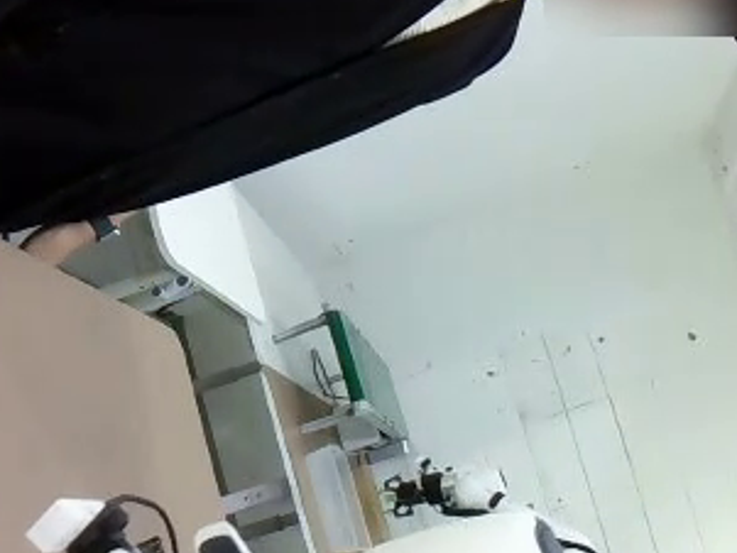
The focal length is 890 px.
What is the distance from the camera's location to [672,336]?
133.19 inches

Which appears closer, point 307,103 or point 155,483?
point 307,103

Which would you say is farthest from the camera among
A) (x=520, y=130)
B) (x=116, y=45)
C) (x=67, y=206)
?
(x=520, y=130)

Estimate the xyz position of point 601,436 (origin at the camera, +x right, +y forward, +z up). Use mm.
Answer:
(893, 3273, -593)

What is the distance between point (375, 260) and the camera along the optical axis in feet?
11.751

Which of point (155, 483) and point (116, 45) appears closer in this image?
point (116, 45)

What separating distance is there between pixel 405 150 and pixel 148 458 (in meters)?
2.245

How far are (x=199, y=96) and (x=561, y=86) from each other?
7.963 ft

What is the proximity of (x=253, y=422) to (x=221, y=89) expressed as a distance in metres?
2.183

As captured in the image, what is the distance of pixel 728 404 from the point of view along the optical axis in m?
3.278

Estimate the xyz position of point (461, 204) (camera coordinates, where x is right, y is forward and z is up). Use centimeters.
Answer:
(37.0, 352.1, 29.1)

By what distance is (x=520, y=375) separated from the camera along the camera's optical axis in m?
3.374

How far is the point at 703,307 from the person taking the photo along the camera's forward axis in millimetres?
3415

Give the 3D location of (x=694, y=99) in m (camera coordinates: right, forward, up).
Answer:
(1.282, 3.325, 0.727)

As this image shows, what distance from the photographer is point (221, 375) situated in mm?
2892

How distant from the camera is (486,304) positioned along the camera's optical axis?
348.1 cm

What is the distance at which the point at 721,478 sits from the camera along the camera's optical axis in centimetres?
318.6

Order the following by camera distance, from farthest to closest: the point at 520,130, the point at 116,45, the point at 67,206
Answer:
the point at 520,130, the point at 67,206, the point at 116,45

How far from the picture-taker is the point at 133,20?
0.771 metres

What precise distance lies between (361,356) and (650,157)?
1892 mm

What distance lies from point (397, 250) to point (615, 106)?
1038mm

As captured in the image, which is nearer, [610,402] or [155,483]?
[155,483]

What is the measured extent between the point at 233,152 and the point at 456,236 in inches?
107.29
